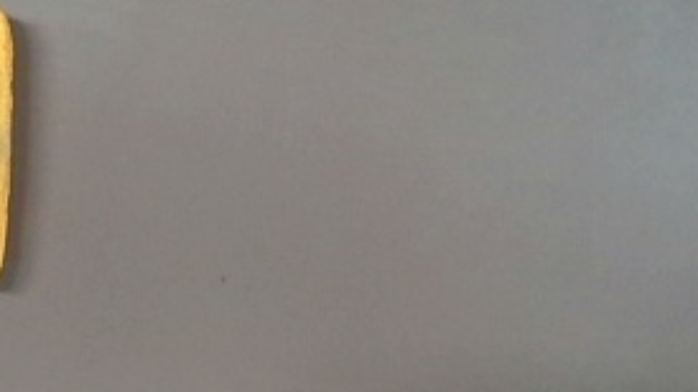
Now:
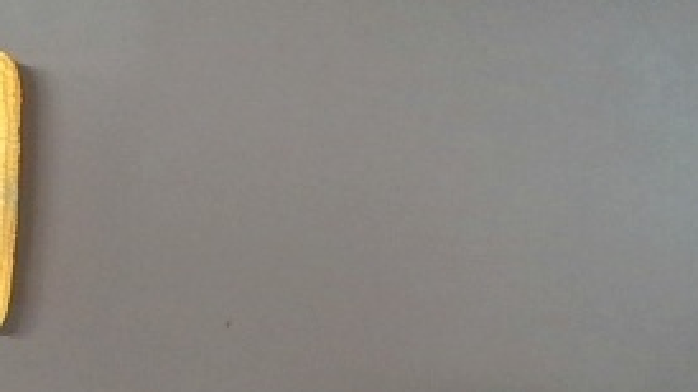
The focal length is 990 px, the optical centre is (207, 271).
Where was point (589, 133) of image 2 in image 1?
[586, 84]
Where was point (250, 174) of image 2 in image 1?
[244, 127]
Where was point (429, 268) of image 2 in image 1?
[424, 221]
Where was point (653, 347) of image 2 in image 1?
[650, 299]
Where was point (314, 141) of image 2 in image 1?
[308, 93]
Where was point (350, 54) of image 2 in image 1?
[344, 5]
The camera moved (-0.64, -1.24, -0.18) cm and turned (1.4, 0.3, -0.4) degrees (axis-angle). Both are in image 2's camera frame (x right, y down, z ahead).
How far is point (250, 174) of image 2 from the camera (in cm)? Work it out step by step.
In image 1: (244, 127)
Lens distortion: small
With the camera's turn undone = (244, 127) rotated by (-1.4, -0.3, 0.4) degrees = (240, 152)
Shift in y = 152 − 174 = -22 px
Pixels from centre = 152 − 271 = -119 px
Depth = (focal length × move down − pixels from centre × move ahead) / shift = (990 × (-1.24) − (-119) × (-0.18)) / (-22) = (-1227.6 − 21.42) / (-22) = -1249.02 / (-22) = 56.8 cm
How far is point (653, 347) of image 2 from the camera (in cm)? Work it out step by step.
In image 1: (650, 299)
Lens distortion: small
With the camera's turn undone = (650, 299) rotated by (-1.4, -0.3, 0.4) degrees = (644, 326)
Shift in y = 326 − 347 = -21 px
Pixels from centre = 326 − 271 = 55 px
Depth = (focal length × move down − pixels from centre × move ahead) / shift = (990 × (-1.24) − 55 × (-0.18)) / (-21) = (-1227.6 − (-9.9)) / (-21) = -1217.7 / (-21) = 58.0 cm
